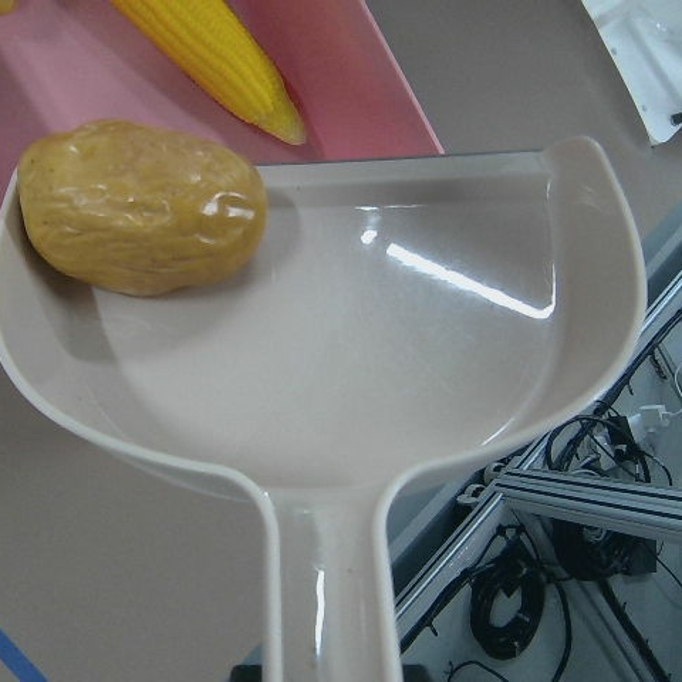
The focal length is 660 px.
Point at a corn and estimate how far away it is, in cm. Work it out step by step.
Pixel: (201, 34)
Endpoints: (197, 83), (246, 30)
Size in pixels = sqrt((246 - 197)**2 + (83 - 30)**2) = 72 px
Real size ~ 4.4 cm
Distance = focal length * real size / size in pixels = 660 * 4.4 / 72 = 40.3 cm
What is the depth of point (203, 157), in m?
0.235
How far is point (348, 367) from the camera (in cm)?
24.0
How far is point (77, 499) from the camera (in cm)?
39.3
